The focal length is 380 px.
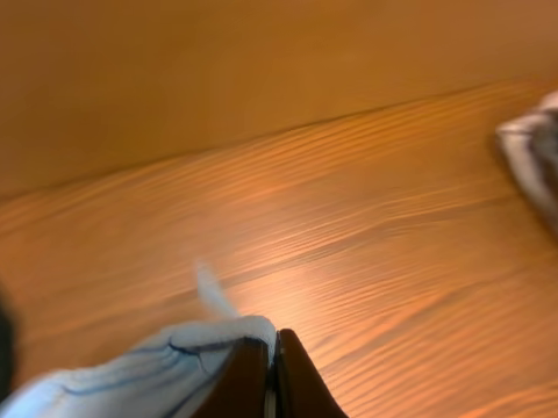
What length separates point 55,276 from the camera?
398 millimetres

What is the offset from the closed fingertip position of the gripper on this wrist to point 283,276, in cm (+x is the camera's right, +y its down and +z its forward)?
(0.7, 4.3, 33.3)

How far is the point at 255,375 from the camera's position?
67 millimetres

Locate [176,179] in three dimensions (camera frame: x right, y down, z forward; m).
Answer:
(-0.124, -0.036, 0.455)

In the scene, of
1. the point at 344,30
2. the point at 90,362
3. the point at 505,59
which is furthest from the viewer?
the point at 505,59

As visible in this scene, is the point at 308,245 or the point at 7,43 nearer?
the point at 7,43

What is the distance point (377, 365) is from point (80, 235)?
35.6cm

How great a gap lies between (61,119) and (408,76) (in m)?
0.38

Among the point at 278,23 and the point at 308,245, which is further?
the point at 308,245

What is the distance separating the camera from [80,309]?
389mm

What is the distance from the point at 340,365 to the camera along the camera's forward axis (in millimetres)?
401

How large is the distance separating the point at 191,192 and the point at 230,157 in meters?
0.07

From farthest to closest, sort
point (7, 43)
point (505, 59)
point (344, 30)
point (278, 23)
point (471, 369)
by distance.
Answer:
point (505, 59)
point (471, 369)
point (344, 30)
point (278, 23)
point (7, 43)

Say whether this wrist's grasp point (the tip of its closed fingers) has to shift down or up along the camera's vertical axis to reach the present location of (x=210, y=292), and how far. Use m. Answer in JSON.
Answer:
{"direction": "down", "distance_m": 0.057}

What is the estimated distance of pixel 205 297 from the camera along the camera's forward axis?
1.343 feet

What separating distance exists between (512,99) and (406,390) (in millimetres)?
448

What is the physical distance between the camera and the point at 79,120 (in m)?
0.34

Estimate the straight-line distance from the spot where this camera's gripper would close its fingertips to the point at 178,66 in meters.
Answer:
0.28

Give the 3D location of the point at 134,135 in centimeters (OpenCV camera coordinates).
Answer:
(-14.9, -7.6, 38.7)

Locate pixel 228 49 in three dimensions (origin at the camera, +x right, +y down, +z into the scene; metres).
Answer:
(-0.042, -0.132, 0.311)

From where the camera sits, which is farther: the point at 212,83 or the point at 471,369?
the point at 471,369

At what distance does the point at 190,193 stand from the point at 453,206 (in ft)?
1.09

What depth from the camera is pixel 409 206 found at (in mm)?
480

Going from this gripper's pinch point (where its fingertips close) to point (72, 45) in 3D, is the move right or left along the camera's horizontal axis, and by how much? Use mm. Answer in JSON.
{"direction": "left", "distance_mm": 139}

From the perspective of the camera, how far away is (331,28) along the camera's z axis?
0.33 metres

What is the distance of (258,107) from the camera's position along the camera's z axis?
41.5 centimetres

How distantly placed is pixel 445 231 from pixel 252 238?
0.791ft
